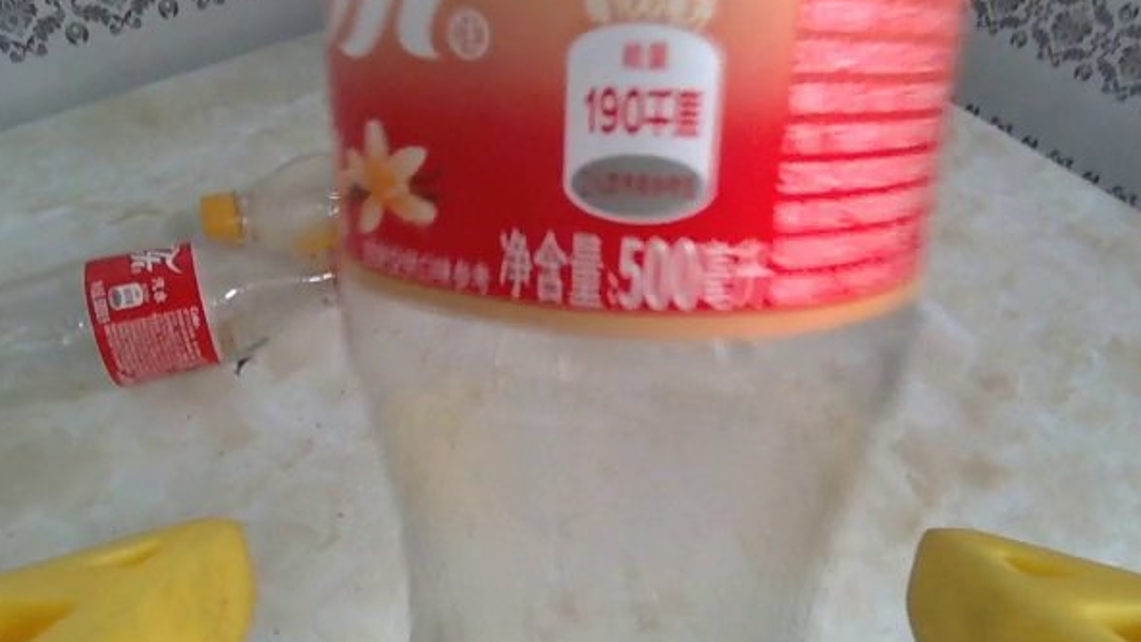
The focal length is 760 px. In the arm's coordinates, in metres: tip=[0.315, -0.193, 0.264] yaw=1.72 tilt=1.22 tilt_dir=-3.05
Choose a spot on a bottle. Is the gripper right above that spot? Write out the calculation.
Bottle: pixel (122, 319)
Spot straight below the gripper: below the image
Error right in the image: about -0.174 m
Error up in the image: about 0.178 m
Image right, in the arm's axes = (cos(yaw), sin(yaw)) = (cos(1.72), sin(1.72)) = (-0.149, 0.989)
Image up, in the arm's axes = (-sin(yaw), cos(yaw)) = (-0.989, -0.149)
Move = error right * image right + error up * image up = -0.174 * (-0.149, 0.989) + 0.178 * (-0.989, -0.149) = (-0.150, -0.199) m
Goal = tip + move = (0.315, -0.193) + (-0.150, -0.199) = (0.165, -0.392) m
Distance to move = sqrt((-0.150)^2 + (-0.199)^2) = 0.249 m
Lined up (within 0.02 m)? 0.249 >= 0.02, so no
